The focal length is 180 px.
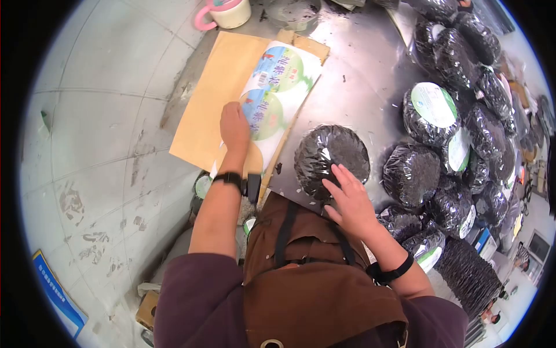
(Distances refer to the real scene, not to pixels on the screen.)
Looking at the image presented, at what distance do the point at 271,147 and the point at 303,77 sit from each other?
0.21 m

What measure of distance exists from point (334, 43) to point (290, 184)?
464mm

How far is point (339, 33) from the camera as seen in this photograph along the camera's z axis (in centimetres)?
41.8

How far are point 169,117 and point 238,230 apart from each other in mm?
1004

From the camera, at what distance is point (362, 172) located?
426 millimetres

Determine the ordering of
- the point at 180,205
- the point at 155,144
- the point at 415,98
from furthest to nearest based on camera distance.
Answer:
the point at 180,205, the point at 155,144, the point at 415,98

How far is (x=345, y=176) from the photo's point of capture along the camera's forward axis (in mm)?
347

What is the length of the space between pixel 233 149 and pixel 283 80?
0.22 meters

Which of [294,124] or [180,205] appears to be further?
[180,205]

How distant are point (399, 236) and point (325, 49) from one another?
60.9cm

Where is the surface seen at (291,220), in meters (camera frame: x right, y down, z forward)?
(0.002, 0.128, 0.481)

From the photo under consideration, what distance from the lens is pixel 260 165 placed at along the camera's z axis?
466 mm

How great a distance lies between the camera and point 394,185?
17.76 inches

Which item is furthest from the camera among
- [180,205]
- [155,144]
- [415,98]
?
[180,205]

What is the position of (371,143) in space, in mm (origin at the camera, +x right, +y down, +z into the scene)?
(248, -94, 502)

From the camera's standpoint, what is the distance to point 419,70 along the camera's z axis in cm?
42.9

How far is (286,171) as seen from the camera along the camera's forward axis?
0.52 metres

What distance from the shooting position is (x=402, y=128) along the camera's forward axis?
486mm

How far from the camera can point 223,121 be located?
1.304ft

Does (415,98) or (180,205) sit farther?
(180,205)

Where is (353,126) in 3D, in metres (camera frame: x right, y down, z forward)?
(0.185, -0.139, 0.482)

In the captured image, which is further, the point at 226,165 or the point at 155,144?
the point at 155,144

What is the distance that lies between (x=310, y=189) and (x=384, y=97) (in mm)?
365
